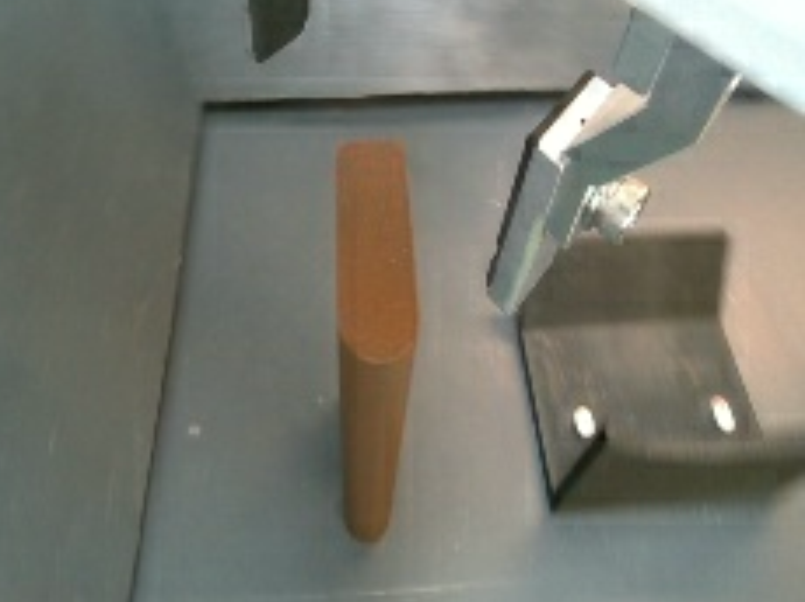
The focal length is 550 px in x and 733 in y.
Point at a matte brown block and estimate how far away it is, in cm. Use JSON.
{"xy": [376, 274], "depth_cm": 16.4}
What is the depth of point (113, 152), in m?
0.325
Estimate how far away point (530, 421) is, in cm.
30.2
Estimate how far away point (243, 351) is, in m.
0.321
